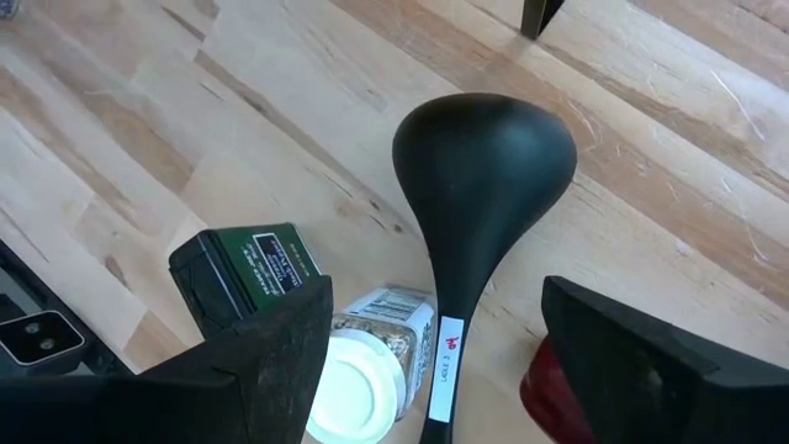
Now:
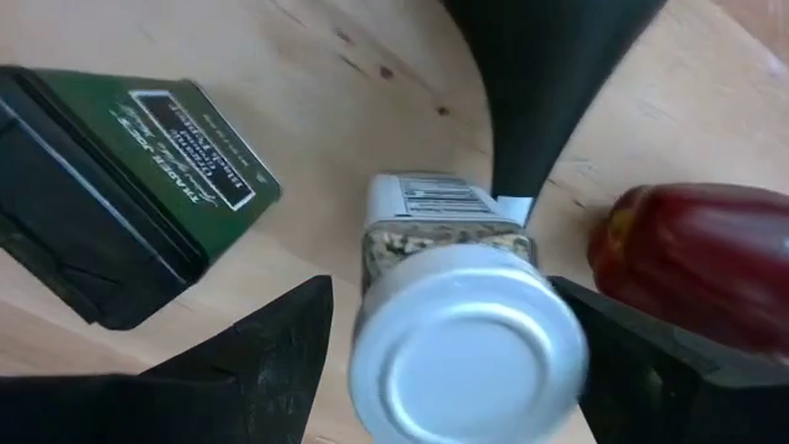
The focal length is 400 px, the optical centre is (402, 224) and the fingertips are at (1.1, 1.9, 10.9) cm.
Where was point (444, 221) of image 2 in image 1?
[373, 319]
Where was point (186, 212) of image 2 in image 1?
[259, 298]
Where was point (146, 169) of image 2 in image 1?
[247, 276]
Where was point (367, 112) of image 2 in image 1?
[384, 251]
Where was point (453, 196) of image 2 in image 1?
[399, 308]
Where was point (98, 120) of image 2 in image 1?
[233, 251]
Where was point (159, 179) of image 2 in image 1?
[252, 281]
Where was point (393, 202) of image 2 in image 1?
[360, 305]
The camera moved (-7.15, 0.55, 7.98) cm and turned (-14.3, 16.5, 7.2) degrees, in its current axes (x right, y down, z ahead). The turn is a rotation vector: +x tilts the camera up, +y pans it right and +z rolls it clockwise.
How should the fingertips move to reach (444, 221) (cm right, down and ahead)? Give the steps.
Same point in image 1: (373, 319)
Lens distortion: small
Corrected for the turn = (373, 319) rotated by (14.3, -16.5, -7.2) degrees = (260, 230)
Disparity in x = 260 − 444 = -184 px
Pixels from centre = 260 − 402 = -142 px
Depth = (focal length × move right − pixels from centre × move ahead) / disparity = (400 × (-7.15) − (-142) × 7.98) / (-184) = (-2860 − (-1133.16)) / (-184) = -1726.84 / (-184) = 9.4 cm
Right of the camera = (x − centre x) × depth / focal length = (444 − 402) × 9.4 / 400 = 1.0 cm
Down from the camera = (y − centre y) × depth / focal length = (221 − 224) × 9.4 / 400 = -0.1 cm
Offset = (right, down, depth) − fingertips = (1.0, -0.1, 9.4) − (1.1, 1.9, 10.9) = (-0.1, -2.0, -1.5) cm
Would closing now pinch that exact spot? no
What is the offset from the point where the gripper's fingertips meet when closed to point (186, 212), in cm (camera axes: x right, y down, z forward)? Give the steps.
Same point in image 1: (259, 298)
Lens distortion: small
Corrected for the turn = (259, 298) rotated by (14.3, -16.5, -7.2) degrees = (121, 228)
Disparity in x = 121 − 186 = -65 px
Pixels from centre = 121 − 402 = -281 px
Depth = (focal length × move right − pixels from centre × move ahead) / disparity = (400 × (-7.15) − (-281) × 7.98) / (-65) = (-2860 − (-2242.38)) / (-65) = -617.62 / (-65) = 9.5 cm
Right of the camera = (x − centre x) × depth / focal length = (186 − 402) × 9.5 / 400 = -5.1 cm
Down from the camera = (y − centre y) × depth / focal length = (212 − 224) × 9.5 / 400 = -0.3 cm
Offset = (right, down, depth) − fingertips = (-5.1, -0.3, 9.5) − (1.1, 1.9, 10.9) = (-6.2, -2.2, -1.4) cm
Would closing now pinch that exact spot? no
